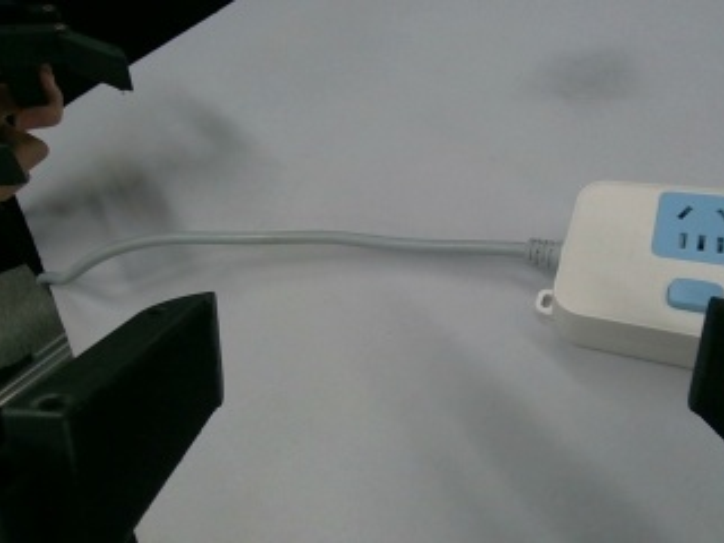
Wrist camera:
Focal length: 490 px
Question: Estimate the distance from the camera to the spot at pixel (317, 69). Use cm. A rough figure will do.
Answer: About 40 cm.

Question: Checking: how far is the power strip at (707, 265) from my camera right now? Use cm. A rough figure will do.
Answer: About 17 cm.

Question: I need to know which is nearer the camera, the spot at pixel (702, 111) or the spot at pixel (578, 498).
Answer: The spot at pixel (578, 498).

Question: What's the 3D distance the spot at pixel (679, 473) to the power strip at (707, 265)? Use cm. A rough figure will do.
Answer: About 8 cm.

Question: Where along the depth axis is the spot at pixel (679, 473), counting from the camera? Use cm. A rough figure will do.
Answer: About 16 cm.

